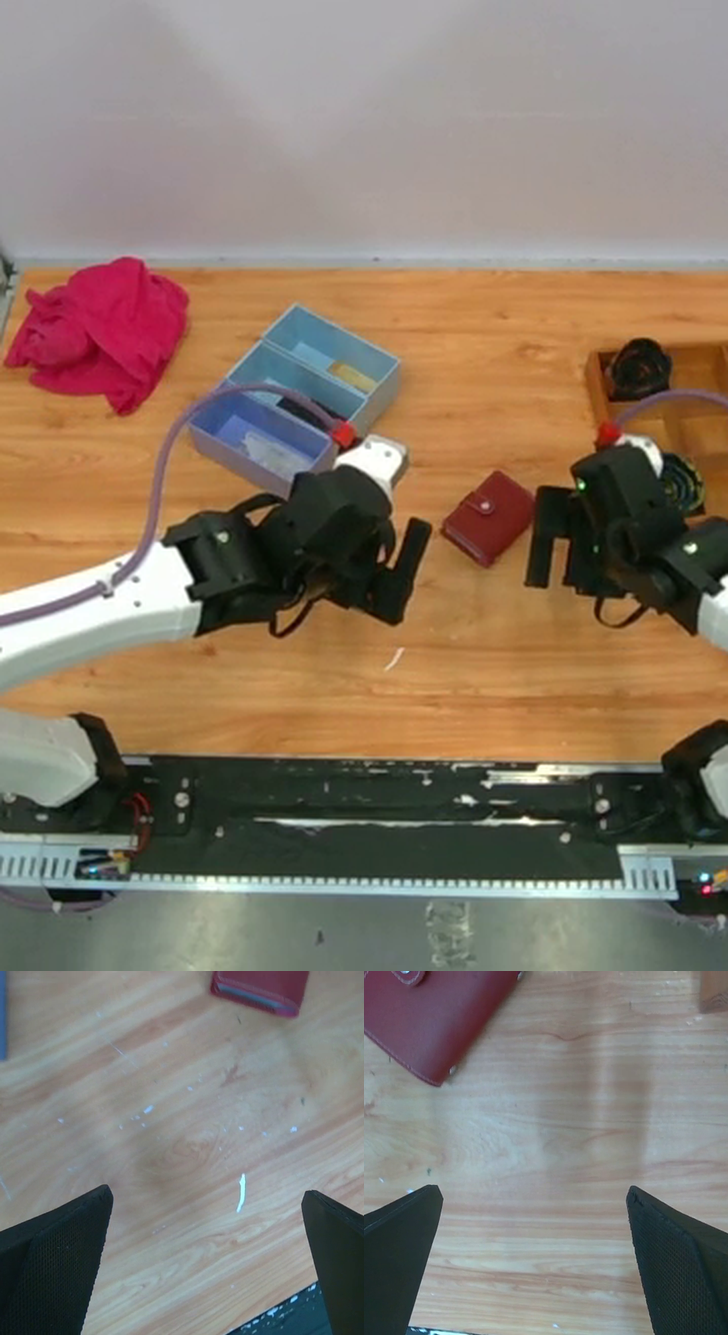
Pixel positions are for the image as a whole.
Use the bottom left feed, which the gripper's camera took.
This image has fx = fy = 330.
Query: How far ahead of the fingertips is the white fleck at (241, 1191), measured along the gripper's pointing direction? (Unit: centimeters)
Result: 8.0 cm.
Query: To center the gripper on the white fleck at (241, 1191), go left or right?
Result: Right.
